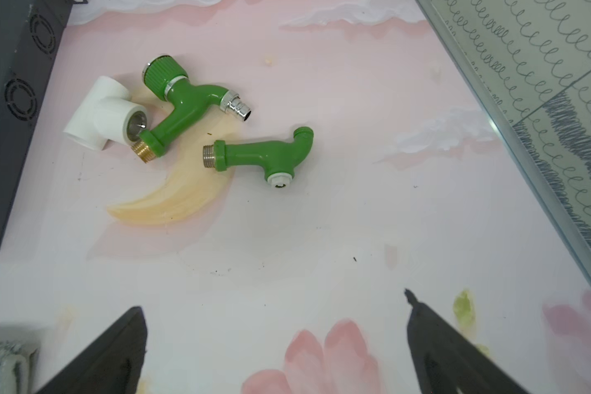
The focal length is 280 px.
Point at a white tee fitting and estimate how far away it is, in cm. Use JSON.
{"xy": [106, 110], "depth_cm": 24.9}
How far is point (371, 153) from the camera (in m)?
0.28
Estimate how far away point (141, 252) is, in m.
0.24
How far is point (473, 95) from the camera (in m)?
0.32
